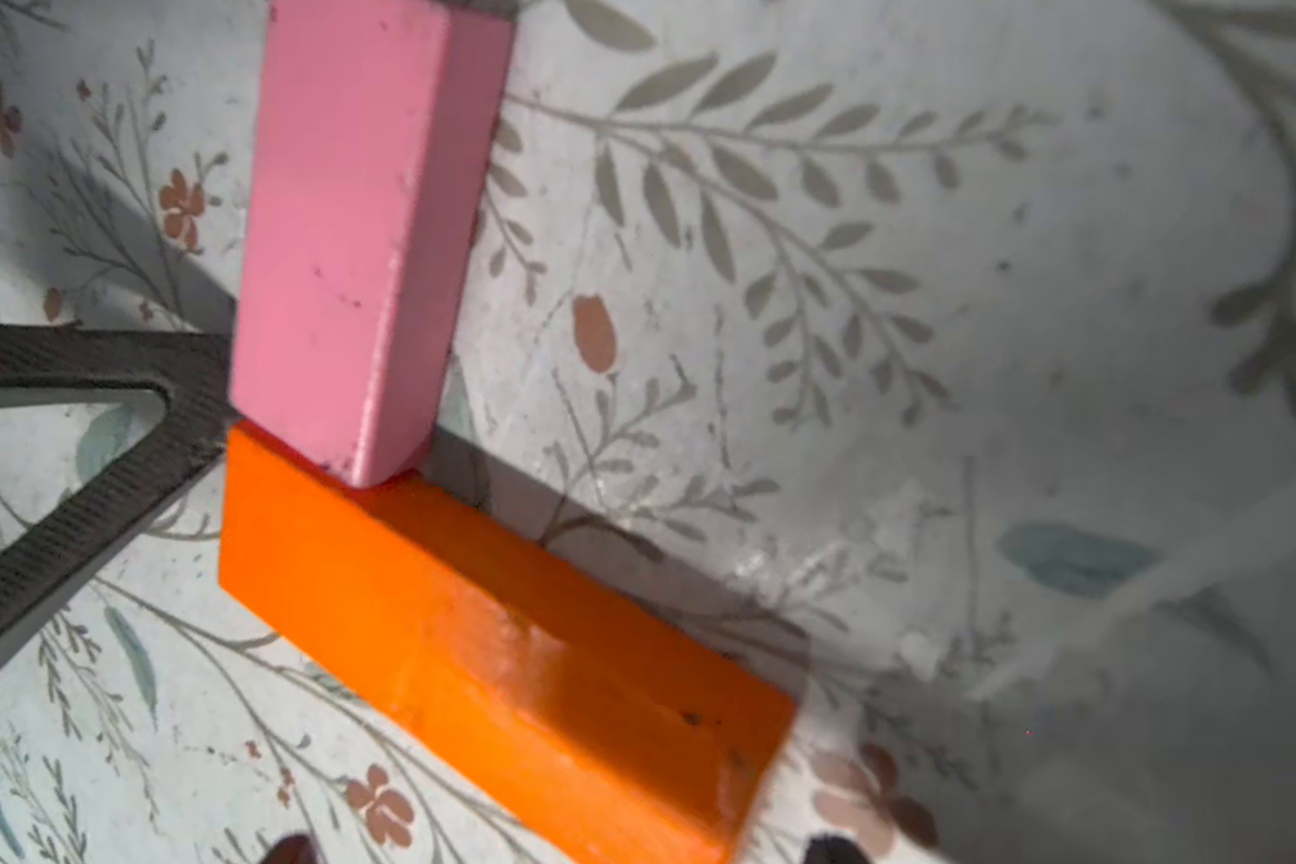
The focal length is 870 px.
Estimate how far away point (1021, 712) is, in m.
0.093
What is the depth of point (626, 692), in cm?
10.3
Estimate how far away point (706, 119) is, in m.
0.099
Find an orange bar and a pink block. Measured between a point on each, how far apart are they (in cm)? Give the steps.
Orange bar: at (613, 730), depth ~ 10.5 cm
Pink block: at (381, 62), depth ~ 10.3 cm
Difference in the image plane ~ 7.9 cm
Depth difference = 10.5 - 10.3 = 0.2 cm
Straight-line distance = sqrt(difference in the image plane**2 + depth difference**2) = sqrt(7.9**2 + 0.2**2) = 7.9 cm
